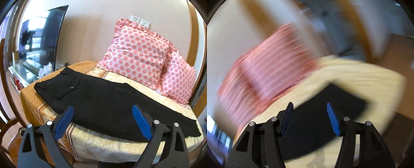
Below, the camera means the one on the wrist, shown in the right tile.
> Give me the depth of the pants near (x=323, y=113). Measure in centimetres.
19.7
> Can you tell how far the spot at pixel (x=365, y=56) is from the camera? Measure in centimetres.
111.5
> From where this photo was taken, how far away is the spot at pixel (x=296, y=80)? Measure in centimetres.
43.8
